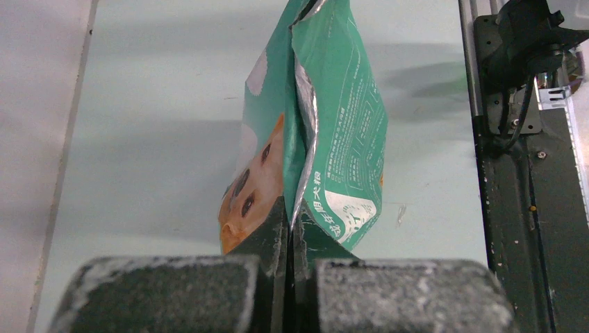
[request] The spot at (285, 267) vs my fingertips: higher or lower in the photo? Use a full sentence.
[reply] The spot at (285, 267) is lower in the photo.
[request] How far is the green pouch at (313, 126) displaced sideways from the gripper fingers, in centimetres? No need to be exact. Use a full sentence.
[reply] To be in line with the green pouch at (313, 126), the fingertips should slide 1 centimetre right.
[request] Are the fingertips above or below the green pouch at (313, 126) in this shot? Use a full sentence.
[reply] The fingertips appear below the green pouch at (313, 126) in the shot.
